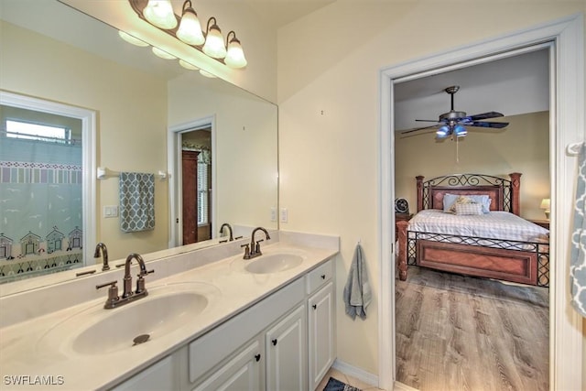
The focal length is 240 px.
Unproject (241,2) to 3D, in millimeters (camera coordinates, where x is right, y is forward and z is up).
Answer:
(-371, 1707, 1384)

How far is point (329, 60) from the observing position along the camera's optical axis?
6.01ft

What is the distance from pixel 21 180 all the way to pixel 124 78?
0.66m

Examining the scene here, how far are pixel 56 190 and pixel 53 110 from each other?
1.12ft

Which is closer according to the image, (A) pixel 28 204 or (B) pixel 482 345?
(A) pixel 28 204

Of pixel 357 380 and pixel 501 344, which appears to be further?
pixel 501 344

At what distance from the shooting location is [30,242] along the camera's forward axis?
3.18 feet

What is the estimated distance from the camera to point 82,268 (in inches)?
42.7

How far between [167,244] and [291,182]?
1044 millimetres

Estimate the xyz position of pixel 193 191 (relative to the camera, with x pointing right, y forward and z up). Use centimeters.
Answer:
(-67, 160, 2)

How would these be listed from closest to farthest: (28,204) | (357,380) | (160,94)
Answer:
(28,204)
(160,94)
(357,380)

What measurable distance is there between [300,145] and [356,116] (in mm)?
494

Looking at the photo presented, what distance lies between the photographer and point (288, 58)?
203 cm

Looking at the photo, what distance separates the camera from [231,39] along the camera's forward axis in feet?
5.16

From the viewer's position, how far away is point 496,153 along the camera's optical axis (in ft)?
15.9

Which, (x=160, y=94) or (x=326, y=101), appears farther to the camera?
(x=326, y=101)

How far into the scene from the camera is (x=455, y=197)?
5086mm

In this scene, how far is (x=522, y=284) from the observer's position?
10.5 feet

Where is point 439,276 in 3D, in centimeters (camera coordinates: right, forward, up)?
(233, 377, -128)

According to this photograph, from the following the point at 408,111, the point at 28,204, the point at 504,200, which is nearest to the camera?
the point at 28,204

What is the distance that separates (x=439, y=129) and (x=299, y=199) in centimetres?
311

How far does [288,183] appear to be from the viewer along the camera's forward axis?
2051 mm

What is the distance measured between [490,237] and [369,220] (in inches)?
110
